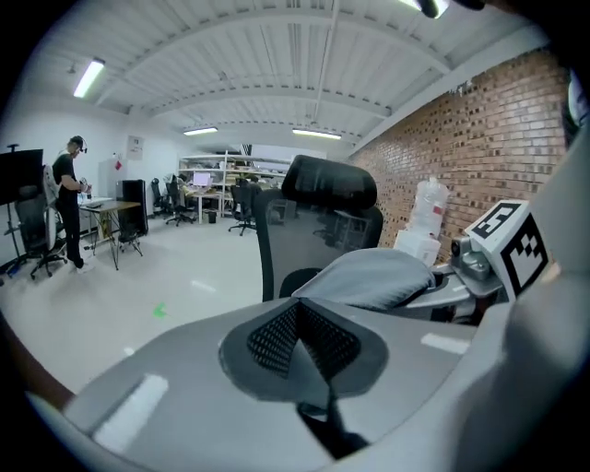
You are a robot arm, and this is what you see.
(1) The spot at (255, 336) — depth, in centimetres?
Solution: About 6.1 cm from the camera.
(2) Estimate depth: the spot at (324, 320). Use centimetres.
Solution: It's about 7.5 cm away.
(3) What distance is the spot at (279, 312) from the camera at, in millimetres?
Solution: Approximately 81 mm.
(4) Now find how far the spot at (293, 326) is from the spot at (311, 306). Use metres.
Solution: That's roughly 0.024 m.
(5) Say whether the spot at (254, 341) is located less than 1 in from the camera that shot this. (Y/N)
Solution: N
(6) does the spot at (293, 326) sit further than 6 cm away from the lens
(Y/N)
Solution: Y
